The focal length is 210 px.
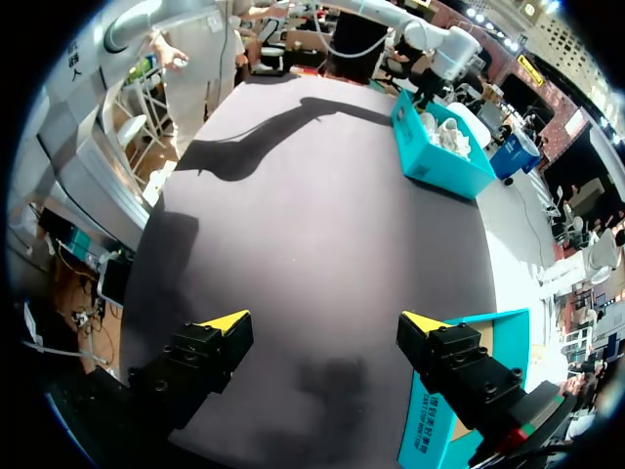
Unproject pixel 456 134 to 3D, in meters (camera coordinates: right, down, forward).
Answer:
(0.472, -0.384, 0.565)

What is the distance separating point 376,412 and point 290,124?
0.777 meters

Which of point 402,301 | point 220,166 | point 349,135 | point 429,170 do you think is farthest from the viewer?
point 349,135

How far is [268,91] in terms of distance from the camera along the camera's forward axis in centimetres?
63.2

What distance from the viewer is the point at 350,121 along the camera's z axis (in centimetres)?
61.8

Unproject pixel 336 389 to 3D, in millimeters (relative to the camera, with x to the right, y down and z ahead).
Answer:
(18, 275, 307)

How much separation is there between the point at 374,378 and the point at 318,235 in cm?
31.3

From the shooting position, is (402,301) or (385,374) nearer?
(385,374)

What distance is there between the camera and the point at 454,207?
1.821 ft

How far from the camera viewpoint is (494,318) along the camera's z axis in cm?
30.0

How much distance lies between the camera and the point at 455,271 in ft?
1.508

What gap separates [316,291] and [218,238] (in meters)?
0.225

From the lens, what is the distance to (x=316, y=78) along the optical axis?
2.443 ft

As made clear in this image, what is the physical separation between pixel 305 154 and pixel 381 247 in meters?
0.308

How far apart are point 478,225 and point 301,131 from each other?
0.645m

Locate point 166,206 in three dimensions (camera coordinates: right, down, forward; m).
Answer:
(-0.379, -0.080, 0.376)

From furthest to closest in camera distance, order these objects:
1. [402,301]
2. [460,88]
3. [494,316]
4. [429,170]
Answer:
[460,88] → [429,170] → [402,301] → [494,316]

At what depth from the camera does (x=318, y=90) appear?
69.0 cm

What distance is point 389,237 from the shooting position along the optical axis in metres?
0.456

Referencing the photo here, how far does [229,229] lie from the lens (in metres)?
0.391

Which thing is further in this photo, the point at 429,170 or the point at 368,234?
the point at 429,170

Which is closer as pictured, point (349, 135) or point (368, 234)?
point (368, 234)

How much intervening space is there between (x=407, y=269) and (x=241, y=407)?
17.68 inches
